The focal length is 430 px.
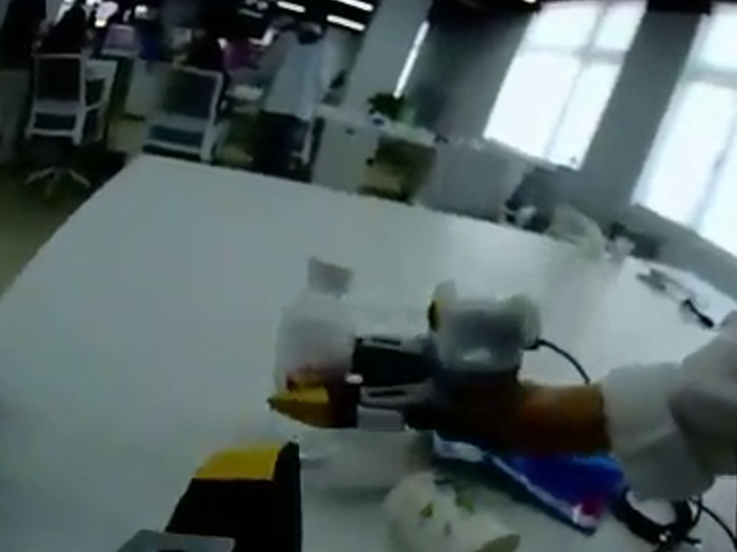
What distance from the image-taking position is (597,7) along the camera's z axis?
3.100 meters

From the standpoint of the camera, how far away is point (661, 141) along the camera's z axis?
2416 mm

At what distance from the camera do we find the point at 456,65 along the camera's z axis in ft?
17.808

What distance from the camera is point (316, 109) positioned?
2.883 m

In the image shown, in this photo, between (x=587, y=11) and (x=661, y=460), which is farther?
(x=587, y=11)

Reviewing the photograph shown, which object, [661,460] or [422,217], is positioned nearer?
[661,460]

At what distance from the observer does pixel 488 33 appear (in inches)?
188.67

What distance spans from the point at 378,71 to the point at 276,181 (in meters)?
5.033

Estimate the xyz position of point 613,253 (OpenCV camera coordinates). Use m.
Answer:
(0.915, -0.083, 1.409)

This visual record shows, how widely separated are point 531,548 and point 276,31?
3.289 meters

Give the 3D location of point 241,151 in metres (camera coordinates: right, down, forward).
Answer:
(-1.027, -0.920, 3.110)

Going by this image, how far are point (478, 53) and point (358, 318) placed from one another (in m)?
5.453

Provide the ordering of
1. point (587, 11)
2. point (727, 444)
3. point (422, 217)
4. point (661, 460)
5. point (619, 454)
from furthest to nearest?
point (587, 11) → point (422, 217) → point (619, 454) → point (661, 460) → point (727, 444)

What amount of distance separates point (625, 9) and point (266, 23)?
3.127 meters

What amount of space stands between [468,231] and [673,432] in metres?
0.963

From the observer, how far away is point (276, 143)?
111.93 inches

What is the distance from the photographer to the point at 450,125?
5279 mm

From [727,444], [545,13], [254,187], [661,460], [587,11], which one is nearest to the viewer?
[727,444]

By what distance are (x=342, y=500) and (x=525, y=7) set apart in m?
5.446

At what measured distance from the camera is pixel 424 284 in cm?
74.5

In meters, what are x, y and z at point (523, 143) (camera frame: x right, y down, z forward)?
(1.499, -1.344, 3.912)

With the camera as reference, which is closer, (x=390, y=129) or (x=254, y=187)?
(x=254, y=187)

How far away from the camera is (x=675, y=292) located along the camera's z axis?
3.977 feet
